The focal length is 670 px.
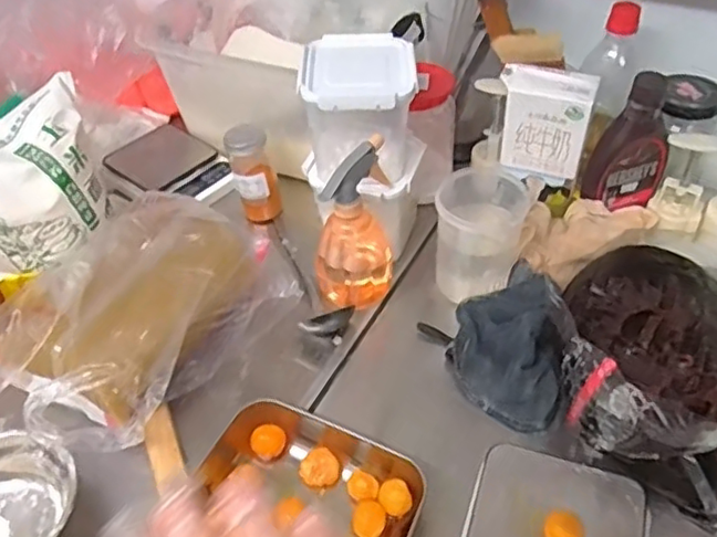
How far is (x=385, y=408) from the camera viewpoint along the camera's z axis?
69.8 centimetres

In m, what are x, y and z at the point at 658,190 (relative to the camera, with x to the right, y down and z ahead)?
(0.359, -0.093, 0.801)

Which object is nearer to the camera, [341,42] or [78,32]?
[341,42]

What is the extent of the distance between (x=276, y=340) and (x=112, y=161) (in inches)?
14.96

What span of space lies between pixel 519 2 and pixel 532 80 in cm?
15.7

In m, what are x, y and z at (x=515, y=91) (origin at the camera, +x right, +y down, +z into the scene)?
(0.169, -0.192, 0.725)

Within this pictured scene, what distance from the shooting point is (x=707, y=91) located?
765 mm

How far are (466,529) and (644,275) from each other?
0.283m

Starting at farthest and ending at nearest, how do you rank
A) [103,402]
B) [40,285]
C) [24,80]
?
[24,80]
[40,285]
[103,402]

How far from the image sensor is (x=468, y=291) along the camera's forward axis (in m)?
0.759

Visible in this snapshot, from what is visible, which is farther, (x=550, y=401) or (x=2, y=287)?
(x=2, y=287)

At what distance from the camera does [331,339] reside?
2.428ft

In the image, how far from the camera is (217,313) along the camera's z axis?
70.8 cm

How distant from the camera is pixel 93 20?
2.830 ft

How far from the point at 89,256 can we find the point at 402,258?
358mm

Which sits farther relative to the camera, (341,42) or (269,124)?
(269,124)

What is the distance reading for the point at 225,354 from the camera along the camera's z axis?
729mm

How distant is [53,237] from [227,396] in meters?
0.266

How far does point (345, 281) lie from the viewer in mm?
771

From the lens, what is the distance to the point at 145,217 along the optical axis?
29.47 inches

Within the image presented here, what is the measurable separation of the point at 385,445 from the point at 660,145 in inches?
17.81

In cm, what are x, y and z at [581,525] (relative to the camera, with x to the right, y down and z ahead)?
(18.3, 21.1, 55.0)

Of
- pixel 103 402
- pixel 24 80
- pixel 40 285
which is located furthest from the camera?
pixel 24 80
